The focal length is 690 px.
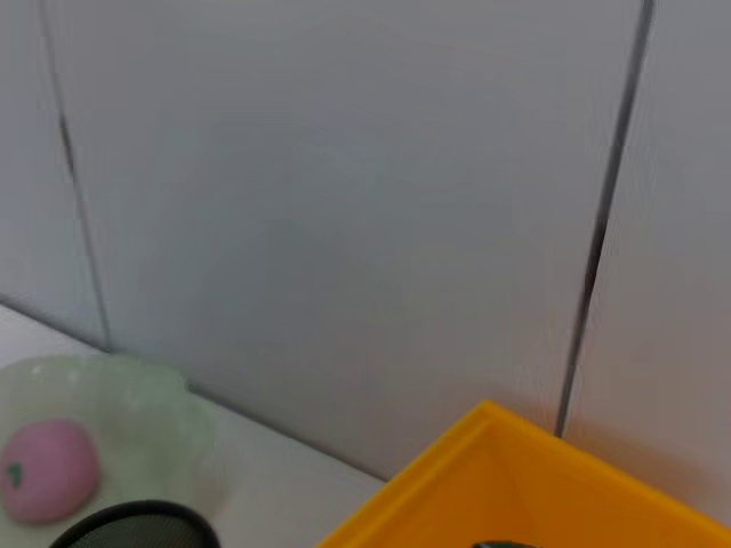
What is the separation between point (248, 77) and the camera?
40.8 centimetres

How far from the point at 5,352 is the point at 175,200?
0.833ft

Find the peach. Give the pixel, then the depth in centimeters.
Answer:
(47, 472), 44.2 centimeters

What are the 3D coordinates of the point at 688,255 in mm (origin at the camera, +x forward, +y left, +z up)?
(320, -144, 9)

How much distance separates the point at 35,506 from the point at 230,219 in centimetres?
21.9

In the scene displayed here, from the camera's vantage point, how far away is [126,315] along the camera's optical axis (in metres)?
0.591

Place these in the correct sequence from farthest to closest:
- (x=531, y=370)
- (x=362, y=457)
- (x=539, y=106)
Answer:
(x=362, y=457)
(x=531, y=370)
(x=539, y=106)

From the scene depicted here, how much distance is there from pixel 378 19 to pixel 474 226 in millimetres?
116

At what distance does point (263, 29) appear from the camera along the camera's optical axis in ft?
1.275

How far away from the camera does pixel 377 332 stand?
1.447ft

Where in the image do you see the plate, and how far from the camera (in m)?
[115, 404], 0.525 m

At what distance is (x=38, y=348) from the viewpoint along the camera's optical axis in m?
0.621

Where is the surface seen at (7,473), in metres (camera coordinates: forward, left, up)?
(0.450, 0.236, -0.127)

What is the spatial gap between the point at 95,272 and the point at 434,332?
32.3 cm

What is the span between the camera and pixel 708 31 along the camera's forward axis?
278mm

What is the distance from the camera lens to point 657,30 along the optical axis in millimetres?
288

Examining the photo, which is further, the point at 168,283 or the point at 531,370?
the point at 168,283

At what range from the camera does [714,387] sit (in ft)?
1.119

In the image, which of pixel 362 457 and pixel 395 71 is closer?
pixel 395 71
